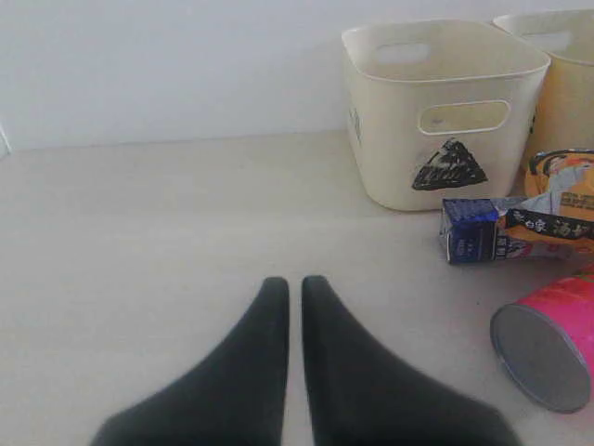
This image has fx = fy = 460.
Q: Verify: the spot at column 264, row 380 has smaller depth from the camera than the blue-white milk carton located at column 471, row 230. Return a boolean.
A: true
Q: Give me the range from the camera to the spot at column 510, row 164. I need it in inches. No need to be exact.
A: Depth: 18 inches.
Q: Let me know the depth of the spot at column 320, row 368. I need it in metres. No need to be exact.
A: Maybe 0.07 metres.
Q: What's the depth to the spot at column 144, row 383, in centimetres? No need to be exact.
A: Close to 33 centimetres.
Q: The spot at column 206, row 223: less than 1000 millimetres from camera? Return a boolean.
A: true
